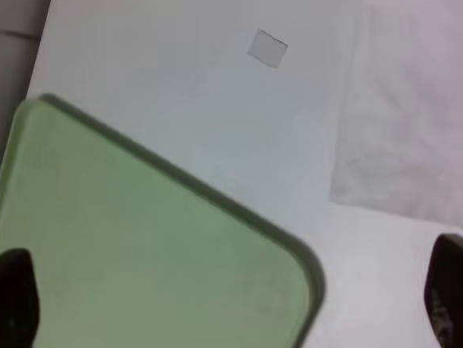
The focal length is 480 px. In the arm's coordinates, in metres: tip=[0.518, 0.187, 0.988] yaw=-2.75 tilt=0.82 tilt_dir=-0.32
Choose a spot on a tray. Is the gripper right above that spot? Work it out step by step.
Tray: at (152, 244)
Where the gripper would land: (448, 234)
Gap right in the image ≈ -0.241 m
Gap up in the image ≈ -0.016 m
Image right, in the arm's axes = (cos(yaw), sin(yaw)) = (cos(-2.75), sin(-2.75)) = (-0.924, -0.382)
Image up, in the arm's axes = (-sin(yaw), cos(yaw)) = (0.382, -0.924)
Move = gap right * image right + gap up * image up = -0.241 * (-0.924, -0.382) + (-0.016) * (0.382, -0.924) = (0.217, 0.107) m
Target = tip + move = (0.518, 0.187) + (0.217, 0.107) = (0.735, 0.294) m
Distance to move = sqrt(0.217^2 + 0.107^2) = 0.242 m
Lined up (within 0.02 m)? 0.242 >= 0.02, so no
